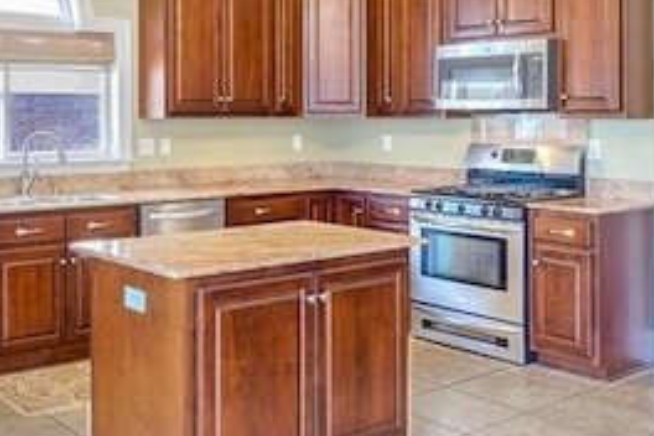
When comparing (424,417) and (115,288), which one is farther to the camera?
(424,417)

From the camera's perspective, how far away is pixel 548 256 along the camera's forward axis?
203 inches

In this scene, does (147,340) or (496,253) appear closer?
(147,340)

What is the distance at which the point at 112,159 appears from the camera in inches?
222

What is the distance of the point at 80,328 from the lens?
16.3 ft

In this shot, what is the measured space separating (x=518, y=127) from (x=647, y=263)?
1.17 metres

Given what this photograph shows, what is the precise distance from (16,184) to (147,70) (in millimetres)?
1210

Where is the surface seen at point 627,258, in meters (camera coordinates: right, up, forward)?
(1.66, -0.20, 5.18)

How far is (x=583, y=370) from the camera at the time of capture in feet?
16.8

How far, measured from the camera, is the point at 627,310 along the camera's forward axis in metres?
5.19

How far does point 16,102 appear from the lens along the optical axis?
17.1 feet

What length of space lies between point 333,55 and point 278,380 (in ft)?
11.3

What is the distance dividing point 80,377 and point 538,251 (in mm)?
2702

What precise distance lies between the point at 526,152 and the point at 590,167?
414 mm

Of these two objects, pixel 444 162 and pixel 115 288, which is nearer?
pixel 115 288

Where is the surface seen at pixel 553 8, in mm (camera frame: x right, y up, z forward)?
(1351, 1284, 5290)

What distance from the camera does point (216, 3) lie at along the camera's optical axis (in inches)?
230

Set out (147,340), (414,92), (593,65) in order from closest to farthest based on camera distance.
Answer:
1. (147,340)
2. (593,65)
3. (414,92)

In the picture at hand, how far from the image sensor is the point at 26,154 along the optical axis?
5213mm

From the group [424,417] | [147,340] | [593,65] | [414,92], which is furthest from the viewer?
[414,92]

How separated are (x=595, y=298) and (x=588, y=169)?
1.00m

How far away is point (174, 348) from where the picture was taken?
2.91 meters

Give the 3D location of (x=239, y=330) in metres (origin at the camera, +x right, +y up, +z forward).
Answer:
(-0.32, -0.39, 3.02)
